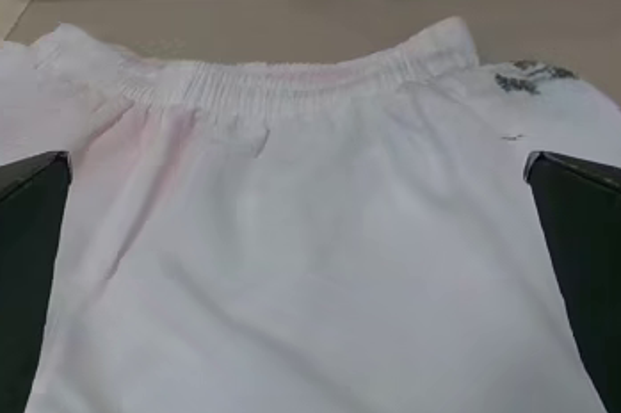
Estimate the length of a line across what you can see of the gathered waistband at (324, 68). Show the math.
Physical size ≈ 19.5 cm
Opposite edges: (60, 74), (472, 66)
Apparent size = √((472 − 60)² + (74 − 66)²) = 412 px
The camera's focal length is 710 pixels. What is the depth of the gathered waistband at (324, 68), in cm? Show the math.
Distance from the camera = focal length × physical size / apparent size = 710 × 19.5 / 412 = 33.6 cm
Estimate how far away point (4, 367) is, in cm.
7.6
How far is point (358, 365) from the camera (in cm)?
23.1
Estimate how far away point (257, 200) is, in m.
0.288
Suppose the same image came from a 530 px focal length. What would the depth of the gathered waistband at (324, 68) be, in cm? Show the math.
Distance from the camera = focal length × physical size / apparent size = 530 × 19.5 / 412 = 25.1 cm
